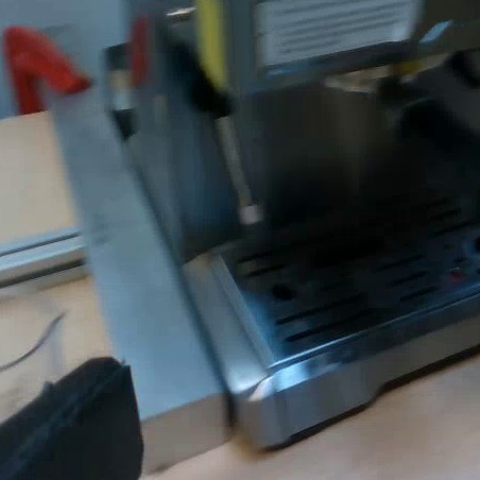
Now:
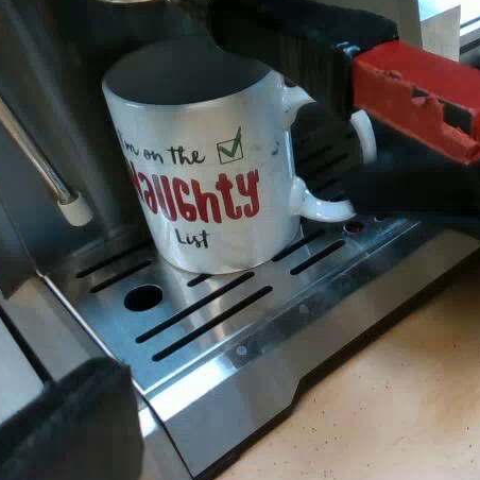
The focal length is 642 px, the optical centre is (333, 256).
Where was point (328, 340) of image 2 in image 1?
[411, 360]
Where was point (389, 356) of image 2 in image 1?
[456, 382]
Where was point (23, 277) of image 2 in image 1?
[202, 250]
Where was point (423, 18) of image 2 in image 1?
out of view
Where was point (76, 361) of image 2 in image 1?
[228, 325]
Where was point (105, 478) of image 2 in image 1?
on the gripper
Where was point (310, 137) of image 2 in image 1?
[434, 188]
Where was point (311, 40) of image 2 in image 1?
[466, 171]
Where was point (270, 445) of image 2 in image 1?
[347, 426]
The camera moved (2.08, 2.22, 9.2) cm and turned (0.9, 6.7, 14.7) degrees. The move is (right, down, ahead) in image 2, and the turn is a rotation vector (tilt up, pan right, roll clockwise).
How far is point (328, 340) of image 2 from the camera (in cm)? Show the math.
Match in image 1: (411, 360)
Lens distortion: small
Corrected for the turn = (411, 360) rotated by (-0.9, -6.7, -14.7) degrees = (361, 356)
Disparity in x = 361 - 328 = 33 px
Pixels from centre = 361 - 333 = 28 px
Depth = (focal length · move right - pixels from centre · move ahead) / disparity = (642 · 2.08 - 28 · 9.2) / 33 = (1335.36 - 257.6) / 33 = 1077.76 / 33 = 32.7 cm
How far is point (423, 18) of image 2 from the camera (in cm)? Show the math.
Match in image 1: out of view, so can't triangulate
Depth ≈ 49.2 cm
